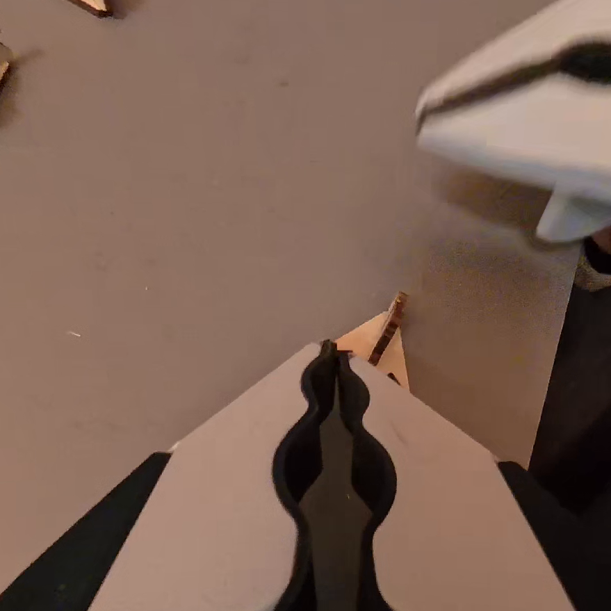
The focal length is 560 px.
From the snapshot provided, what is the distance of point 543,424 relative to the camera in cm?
18.8

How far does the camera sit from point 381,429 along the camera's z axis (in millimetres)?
100

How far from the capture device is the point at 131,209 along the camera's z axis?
0.17 m

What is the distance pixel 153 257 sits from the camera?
0.550ft
